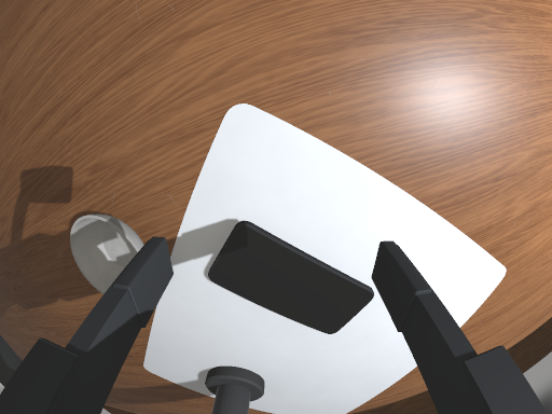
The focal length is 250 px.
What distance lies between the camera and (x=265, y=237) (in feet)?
0.69

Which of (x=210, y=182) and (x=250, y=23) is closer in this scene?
(x=250, y=23)

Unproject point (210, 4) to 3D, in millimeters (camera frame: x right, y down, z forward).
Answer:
(-52, -161, 149)

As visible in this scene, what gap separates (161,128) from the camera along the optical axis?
18.8 cm

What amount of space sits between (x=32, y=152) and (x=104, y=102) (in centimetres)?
14.4

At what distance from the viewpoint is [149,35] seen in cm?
15.7

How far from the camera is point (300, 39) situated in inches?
6.25

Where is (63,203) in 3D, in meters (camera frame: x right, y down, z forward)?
(-0.252, -0.004, 0.220)

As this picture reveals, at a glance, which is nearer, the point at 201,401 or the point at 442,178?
the point at 442,178

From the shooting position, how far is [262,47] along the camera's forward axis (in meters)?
0.16

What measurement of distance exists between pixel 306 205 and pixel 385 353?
0.25m

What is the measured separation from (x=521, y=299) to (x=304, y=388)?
0.39 m

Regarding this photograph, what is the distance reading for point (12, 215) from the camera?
234 mm

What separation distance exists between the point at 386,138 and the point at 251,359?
307 mm

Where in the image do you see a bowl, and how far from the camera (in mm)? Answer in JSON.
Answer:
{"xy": [102, 248], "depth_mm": 231}

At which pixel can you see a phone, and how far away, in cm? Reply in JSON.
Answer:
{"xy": [287, 279], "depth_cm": 22.6}

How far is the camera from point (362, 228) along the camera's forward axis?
0.21 metres

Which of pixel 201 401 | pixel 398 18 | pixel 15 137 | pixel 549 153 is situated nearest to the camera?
pixel 398 18

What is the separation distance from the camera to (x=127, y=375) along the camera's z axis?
35.6cm
